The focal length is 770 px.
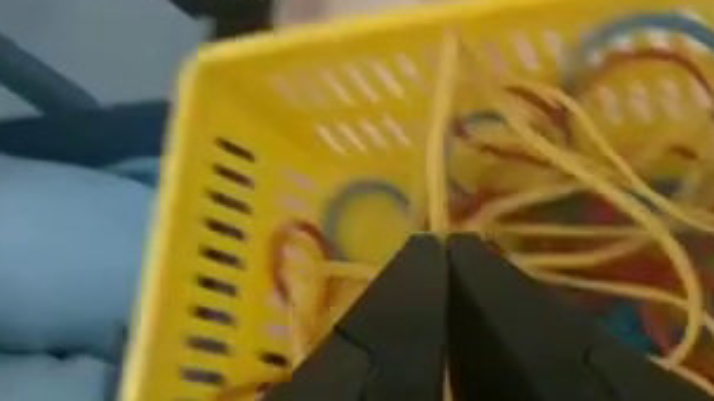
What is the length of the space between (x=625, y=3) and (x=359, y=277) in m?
0.101

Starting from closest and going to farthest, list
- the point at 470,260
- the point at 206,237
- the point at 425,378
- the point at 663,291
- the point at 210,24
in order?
1. the point at 425,378
2. the point at 470,260
3. the point at 663,291
4. the point at 206,237
5. the point at 210,24

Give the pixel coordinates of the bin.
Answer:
[557, 22]

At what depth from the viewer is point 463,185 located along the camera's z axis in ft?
0.639

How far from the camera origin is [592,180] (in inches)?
6.65

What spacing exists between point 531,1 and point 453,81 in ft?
0.107

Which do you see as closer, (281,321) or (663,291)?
(663,291)

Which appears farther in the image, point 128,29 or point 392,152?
point 128,29

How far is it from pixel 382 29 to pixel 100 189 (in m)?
0.482

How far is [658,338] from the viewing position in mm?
159

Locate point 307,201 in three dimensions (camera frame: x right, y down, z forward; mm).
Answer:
(-14, 0, 216)

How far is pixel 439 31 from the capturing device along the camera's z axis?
0.165 m

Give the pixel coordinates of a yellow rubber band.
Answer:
[439,152]

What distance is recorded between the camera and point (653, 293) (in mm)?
161

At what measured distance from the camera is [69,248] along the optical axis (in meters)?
0.579

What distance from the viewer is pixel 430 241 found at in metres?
0.105

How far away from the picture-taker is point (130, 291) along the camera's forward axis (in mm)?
564

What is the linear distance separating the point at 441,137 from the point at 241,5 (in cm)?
9.6

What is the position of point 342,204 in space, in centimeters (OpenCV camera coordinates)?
(-0.4, 0.1, 22.0)
